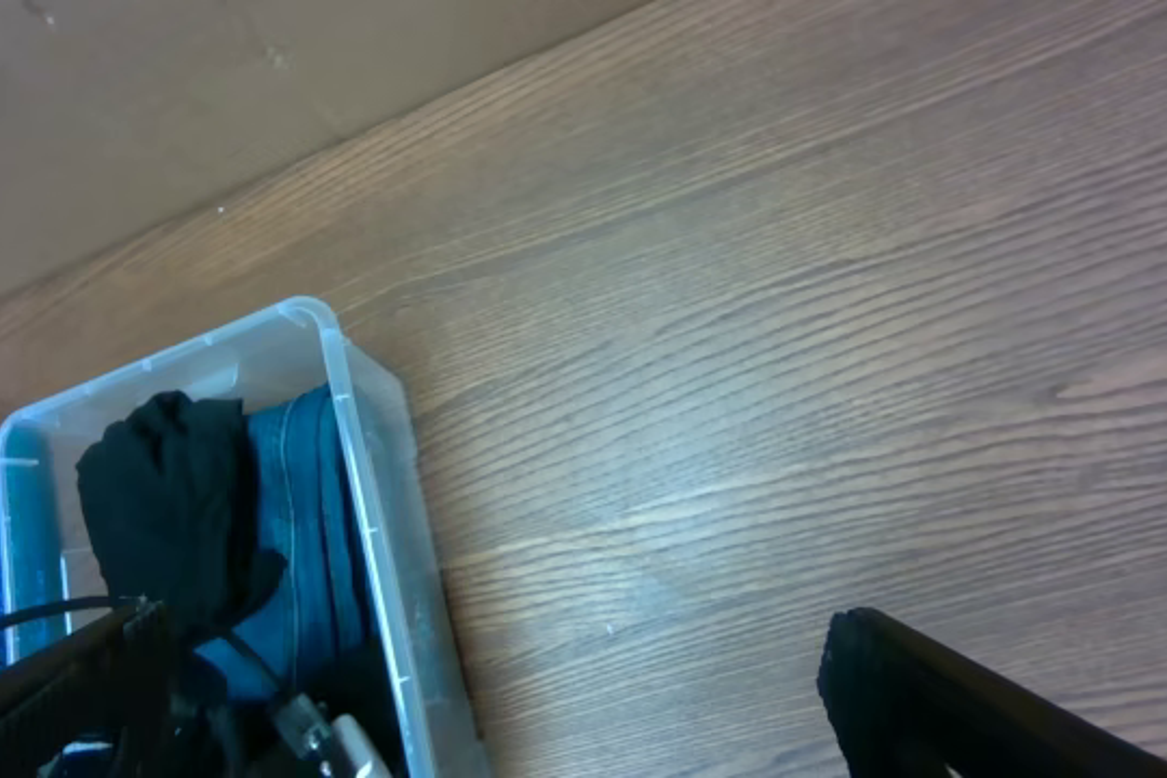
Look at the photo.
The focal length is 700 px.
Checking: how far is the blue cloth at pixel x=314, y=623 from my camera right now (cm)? 45.6
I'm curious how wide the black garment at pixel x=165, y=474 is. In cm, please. 12.2
